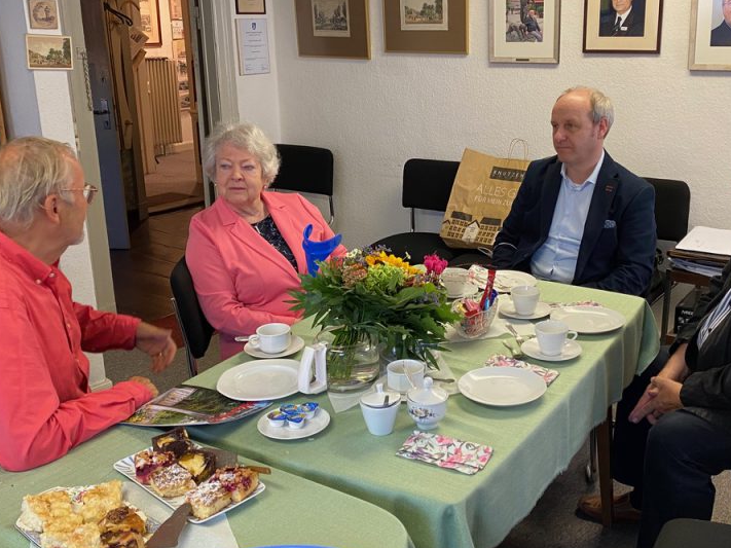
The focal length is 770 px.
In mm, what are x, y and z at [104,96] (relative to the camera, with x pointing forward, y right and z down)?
(5859, -1916, -1313)

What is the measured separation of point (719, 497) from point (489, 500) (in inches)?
61.2

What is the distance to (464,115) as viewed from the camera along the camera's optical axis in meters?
4.18

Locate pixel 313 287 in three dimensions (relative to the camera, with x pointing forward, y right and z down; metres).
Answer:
(1.69, -0.11, 0.03)

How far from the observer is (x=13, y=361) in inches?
58.4

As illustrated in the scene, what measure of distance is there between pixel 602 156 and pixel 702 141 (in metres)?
0.93

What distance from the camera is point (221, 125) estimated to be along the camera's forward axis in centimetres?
262

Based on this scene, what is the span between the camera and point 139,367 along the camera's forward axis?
3855 millimetres

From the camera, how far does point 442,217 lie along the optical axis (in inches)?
175

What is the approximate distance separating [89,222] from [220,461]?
2917 mm

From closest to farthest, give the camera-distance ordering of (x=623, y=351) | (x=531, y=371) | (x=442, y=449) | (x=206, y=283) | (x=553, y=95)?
1. (x=442, y=449)
2. (x=531, y=371)
3. (x=623, y=351)
4. (x=206, y=283)
5. (x=553, y=95)

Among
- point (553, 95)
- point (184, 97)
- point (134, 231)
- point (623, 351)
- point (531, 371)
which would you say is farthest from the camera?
point (184, 97)

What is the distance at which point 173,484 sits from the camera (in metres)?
1.35

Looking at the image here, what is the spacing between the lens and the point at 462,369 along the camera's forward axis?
1.82 metres

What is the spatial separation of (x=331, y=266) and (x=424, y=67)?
2.82 meters

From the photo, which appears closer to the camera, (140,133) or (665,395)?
(665,395)

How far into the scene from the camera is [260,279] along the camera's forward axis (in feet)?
8.23

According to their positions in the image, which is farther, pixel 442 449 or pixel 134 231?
pixel 134 231

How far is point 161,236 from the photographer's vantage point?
6206 mm

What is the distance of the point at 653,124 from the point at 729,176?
16.7 inches

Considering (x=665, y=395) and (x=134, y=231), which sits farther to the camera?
(x=134, y=231)

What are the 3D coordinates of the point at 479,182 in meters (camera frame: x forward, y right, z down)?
(3.95, 0.59, -0.47)

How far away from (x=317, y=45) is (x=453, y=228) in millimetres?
1511
